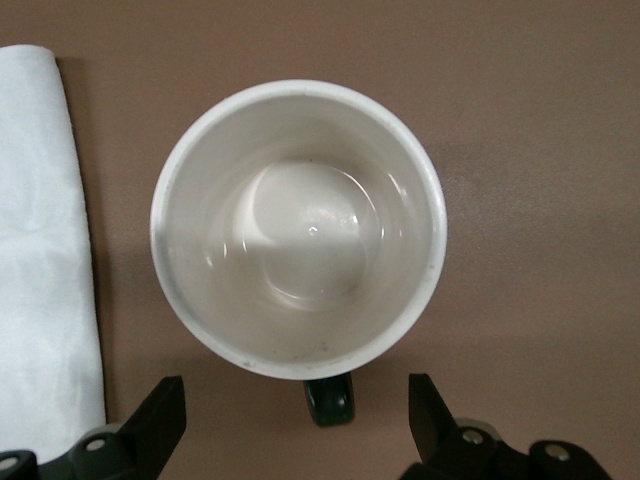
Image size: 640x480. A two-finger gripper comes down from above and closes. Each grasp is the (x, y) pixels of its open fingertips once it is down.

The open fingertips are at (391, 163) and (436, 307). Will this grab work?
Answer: No

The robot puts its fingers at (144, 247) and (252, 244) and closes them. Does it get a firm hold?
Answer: Yes

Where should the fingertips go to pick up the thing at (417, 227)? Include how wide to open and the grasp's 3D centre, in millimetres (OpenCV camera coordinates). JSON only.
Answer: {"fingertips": [[338, 229], [490, 241]], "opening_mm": 57, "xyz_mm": [35, -3, 147]}

